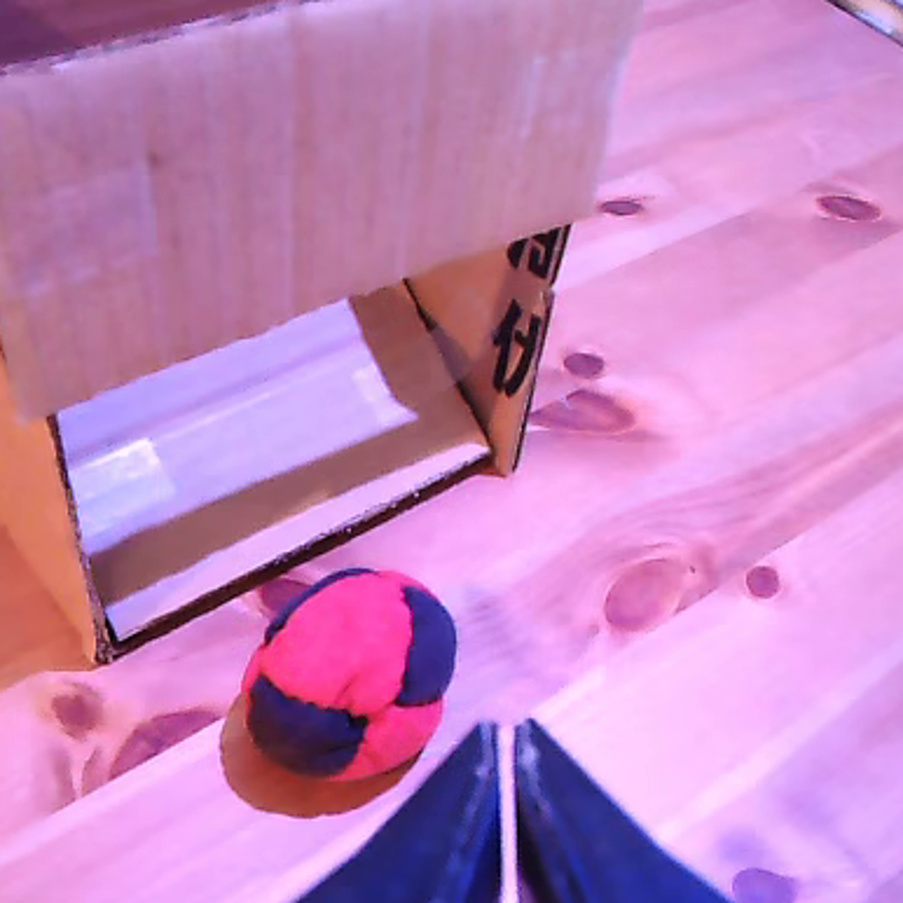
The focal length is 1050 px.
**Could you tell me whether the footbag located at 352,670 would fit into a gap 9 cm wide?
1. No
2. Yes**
2

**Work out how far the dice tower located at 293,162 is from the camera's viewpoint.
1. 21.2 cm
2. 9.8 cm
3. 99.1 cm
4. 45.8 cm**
1

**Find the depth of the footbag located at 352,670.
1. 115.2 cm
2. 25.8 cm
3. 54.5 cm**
2

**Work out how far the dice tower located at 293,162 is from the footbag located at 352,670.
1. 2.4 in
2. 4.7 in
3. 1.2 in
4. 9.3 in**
2

